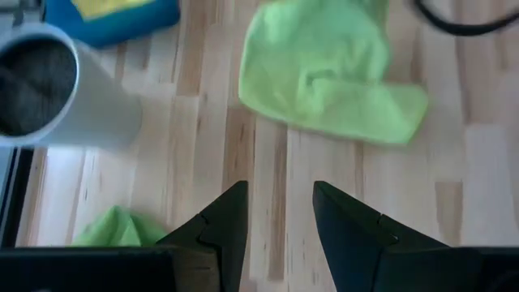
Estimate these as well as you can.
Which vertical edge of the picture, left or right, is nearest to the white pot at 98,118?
left
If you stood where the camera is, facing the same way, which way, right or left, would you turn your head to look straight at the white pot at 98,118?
left
